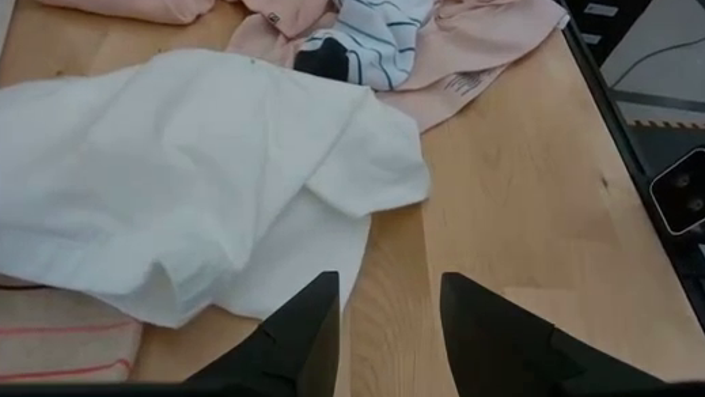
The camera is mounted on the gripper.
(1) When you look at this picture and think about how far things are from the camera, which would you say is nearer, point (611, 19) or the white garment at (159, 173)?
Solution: It looks like the white garment at (159, 173) is nearer.
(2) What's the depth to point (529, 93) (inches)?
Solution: It's roughly 13.9 in from the lens.
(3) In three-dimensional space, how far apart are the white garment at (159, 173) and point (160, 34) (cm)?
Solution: roughly 17.6 cm
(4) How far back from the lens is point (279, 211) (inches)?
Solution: Close to 8.3 in.
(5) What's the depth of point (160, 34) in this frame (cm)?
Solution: 31.8 cm or so.
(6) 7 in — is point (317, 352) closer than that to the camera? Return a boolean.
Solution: True
